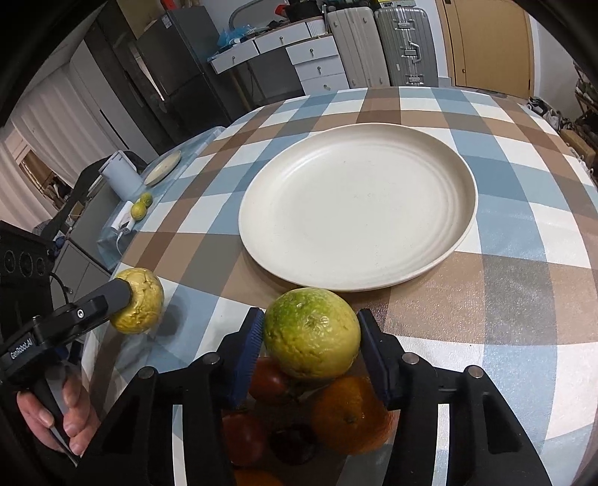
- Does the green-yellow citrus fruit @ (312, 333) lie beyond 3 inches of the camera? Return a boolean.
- true
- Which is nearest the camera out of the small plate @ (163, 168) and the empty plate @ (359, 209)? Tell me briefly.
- The empty plate, by the look of it.
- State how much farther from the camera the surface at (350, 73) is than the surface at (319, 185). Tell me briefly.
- It's 41.4 inches deeper.
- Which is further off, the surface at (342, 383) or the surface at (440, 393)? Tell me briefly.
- Looks like the surface at (342, 383).
